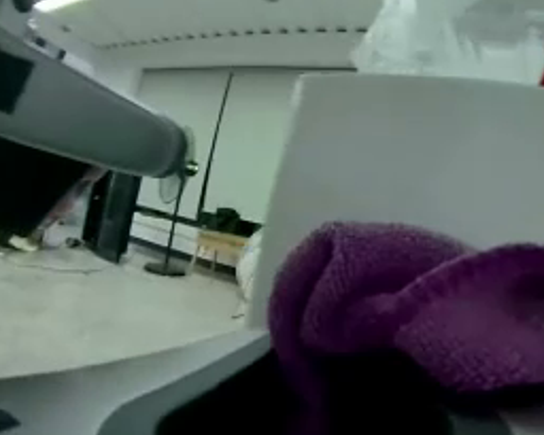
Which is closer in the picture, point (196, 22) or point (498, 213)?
point (498, 213)

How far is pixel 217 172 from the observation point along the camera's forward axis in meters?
4.161

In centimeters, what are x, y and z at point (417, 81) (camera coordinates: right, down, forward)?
(6.0, -5.6, 11.7)

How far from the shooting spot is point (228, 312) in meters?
2.387

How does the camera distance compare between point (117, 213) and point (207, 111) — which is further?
point (207, 111)

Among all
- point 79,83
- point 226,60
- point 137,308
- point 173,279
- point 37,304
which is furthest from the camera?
point 226,60

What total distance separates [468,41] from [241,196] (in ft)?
12.619

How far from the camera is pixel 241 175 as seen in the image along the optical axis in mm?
4009

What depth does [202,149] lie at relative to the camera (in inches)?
167.81

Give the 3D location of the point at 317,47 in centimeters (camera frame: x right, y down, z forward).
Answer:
(51.1, -203.4, 349.4)

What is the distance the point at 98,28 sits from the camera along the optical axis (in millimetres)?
4226

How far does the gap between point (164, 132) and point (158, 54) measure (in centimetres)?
539.3

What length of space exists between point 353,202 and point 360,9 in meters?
3.531

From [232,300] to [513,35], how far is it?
274.4 centimetres

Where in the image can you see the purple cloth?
(481, 317)

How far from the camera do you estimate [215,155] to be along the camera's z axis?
4.193 m

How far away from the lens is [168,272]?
3.139 metres

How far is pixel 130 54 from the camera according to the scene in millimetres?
4847
